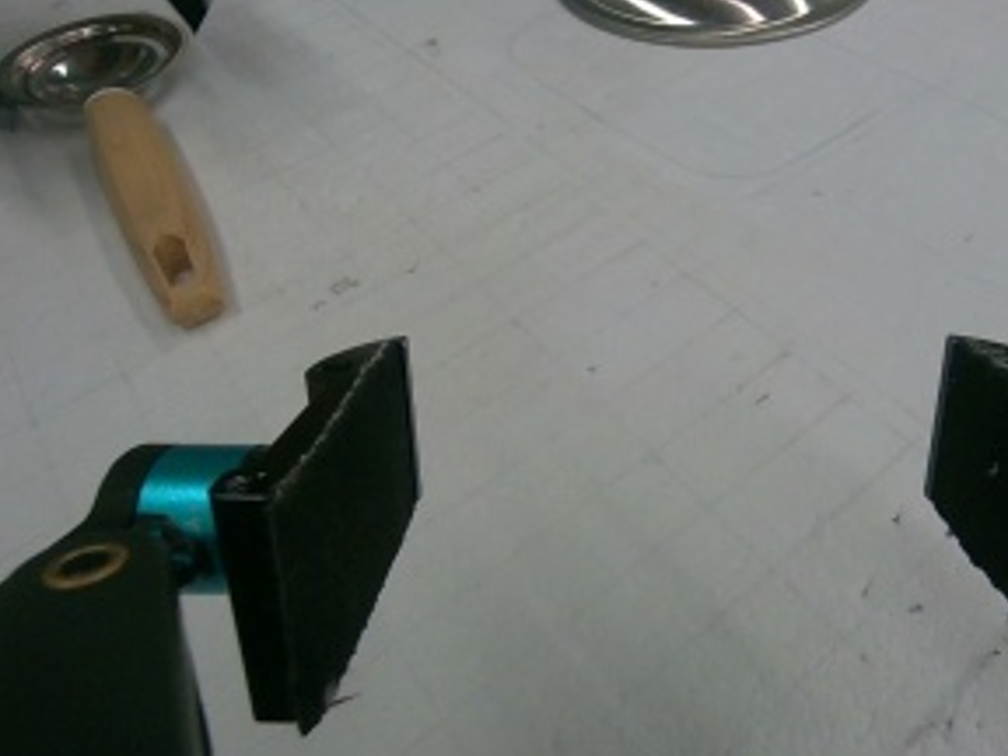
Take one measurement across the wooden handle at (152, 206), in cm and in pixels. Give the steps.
Real size ≈ 2.4 cm
Opposite edges: (121, 221), (194, 188)
Size in pixels = √((194 - 121)² + (221 - 188)²) = 80 px
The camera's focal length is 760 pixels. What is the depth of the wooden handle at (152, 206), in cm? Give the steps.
Distance = focal length · real size / size in pixels = 760 · 2.4 / 80 = 22.8 cm
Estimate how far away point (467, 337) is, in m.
0.21
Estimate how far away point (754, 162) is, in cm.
25.4
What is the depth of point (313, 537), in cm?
7.2
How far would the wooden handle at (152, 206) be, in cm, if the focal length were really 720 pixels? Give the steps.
Distance = focal length · real size / size in pixels = 720 · 2.4 / 80 = 21.6 cm
